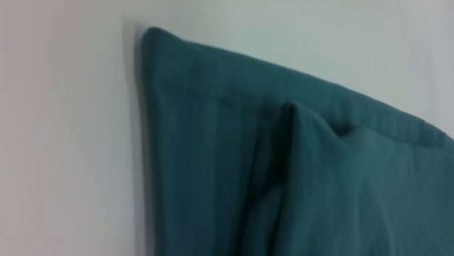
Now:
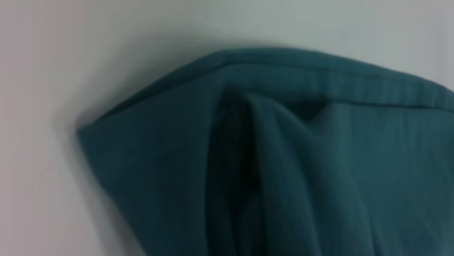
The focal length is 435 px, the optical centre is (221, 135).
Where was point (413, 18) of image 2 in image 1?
[411, 65]
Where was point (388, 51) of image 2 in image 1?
[393, 92]
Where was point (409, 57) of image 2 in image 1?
[410, 99]
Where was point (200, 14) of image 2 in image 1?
[249, 40]
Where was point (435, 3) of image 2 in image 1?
[427, 55]
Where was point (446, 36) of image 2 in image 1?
[438, 86]
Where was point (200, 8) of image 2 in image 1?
[249, 35]
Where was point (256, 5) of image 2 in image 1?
[290, 38]
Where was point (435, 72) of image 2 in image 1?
[431, 115]
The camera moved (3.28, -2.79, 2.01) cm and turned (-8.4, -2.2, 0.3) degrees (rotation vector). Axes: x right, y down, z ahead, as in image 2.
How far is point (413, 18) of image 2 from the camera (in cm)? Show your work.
In image 1: (411, 65)
Lens distortion: small
Without the rotation = (411, 65) rotated by (8.4, 2.2, -0.3) degrees = (438, -6)
Shift in x = 438 − 413 = 25 px
Pixels from centre = 438 − 221 = 217 px
Depth = (focal length × move right − pixels from centre × move ahead) / shift = (435 × 3.28 − 217 × 2.01) / 25 = (1426.8 − 436.17) / 25 = 990.63 / 25 = 39.6 cm
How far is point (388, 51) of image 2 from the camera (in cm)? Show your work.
In image 1: (393, 92)
Lens distortion: small
Without the rotation = (393, 92) rotated by (8.4, 2.2, -0.3) degrees = (417, 24)
Shift in x = 417 − 388 = 29 px
Pixels from centre = 417 − 221 = 196 px
Depth = (focal length × move right − pixels from centre × move ahead) / shift = (435 × 3.28 − 196 × 2.01) / 29 = (1426.8 − 393.96) / 29 = 1032.84 / 29 = 35.6 cm
